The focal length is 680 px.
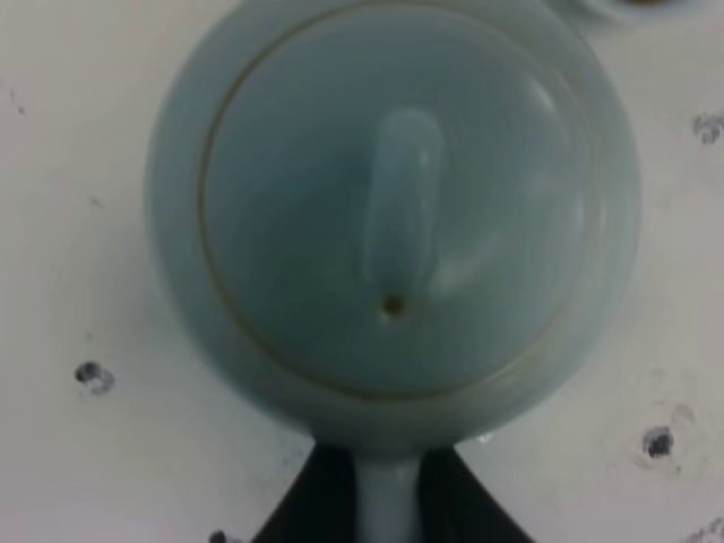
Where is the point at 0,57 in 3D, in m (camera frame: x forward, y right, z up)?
(0.237, -0.126, 0.075)

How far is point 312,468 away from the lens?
10.5 cm

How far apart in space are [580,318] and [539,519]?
7.4cm

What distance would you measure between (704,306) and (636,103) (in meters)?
0.071

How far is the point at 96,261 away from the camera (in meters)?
0.241

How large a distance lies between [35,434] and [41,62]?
0.426 ft

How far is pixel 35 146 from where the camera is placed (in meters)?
0.239

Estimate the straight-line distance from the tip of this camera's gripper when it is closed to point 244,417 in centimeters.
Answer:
12.9

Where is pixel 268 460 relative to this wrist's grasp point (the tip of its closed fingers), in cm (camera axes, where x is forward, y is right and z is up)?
(11.9, -3.8, -3.5)

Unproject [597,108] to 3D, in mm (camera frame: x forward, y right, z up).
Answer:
(224, 75, 54)

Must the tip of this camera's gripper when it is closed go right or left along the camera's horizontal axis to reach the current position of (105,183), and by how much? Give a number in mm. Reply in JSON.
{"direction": "left", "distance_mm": 94}

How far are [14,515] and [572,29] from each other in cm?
25.6

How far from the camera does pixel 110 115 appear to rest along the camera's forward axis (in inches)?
9.32

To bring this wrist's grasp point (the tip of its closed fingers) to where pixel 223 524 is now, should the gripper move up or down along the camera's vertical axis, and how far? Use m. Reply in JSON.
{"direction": "down", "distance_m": 0.058}

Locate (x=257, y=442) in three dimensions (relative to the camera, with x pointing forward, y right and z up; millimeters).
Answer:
(243, -39, -59)

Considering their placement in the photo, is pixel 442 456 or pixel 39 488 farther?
pixel 39 488

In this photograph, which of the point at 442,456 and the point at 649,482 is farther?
the point at 649,482

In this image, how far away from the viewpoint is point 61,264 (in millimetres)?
241

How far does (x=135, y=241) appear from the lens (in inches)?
9.43

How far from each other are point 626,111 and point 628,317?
0.225 feet

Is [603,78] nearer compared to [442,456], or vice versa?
[442,456]

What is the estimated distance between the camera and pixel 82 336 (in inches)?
9.55

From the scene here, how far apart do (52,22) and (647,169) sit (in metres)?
0.207

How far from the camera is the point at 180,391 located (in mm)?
243

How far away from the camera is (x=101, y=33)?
0.235 m
